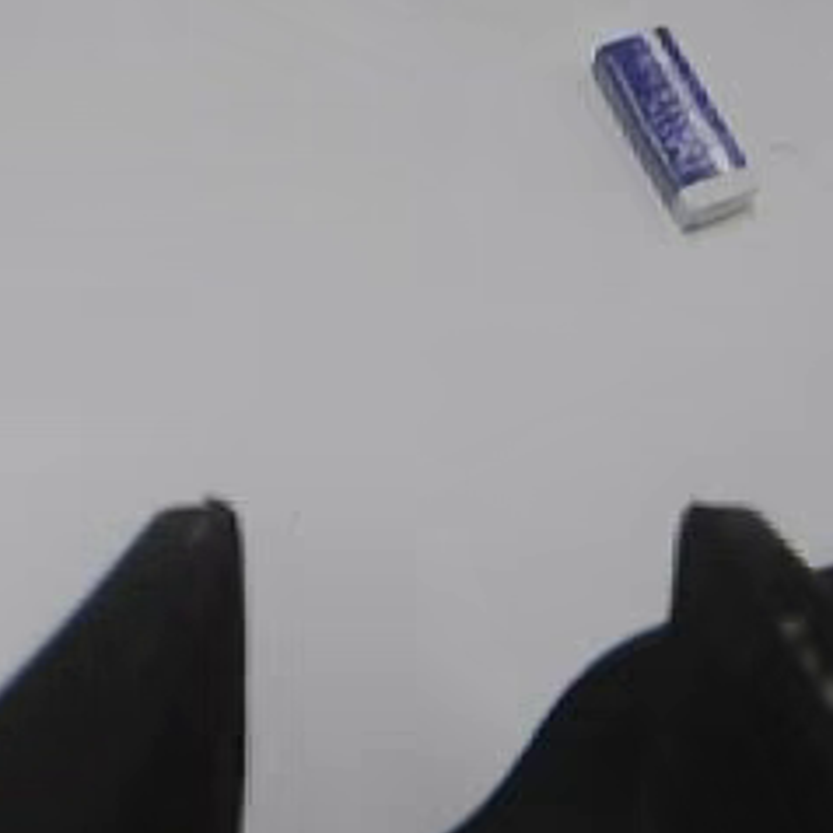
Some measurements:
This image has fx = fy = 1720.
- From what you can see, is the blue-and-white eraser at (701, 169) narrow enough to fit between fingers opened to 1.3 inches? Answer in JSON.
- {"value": true}
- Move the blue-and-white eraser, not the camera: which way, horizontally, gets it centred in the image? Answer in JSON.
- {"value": "left"}
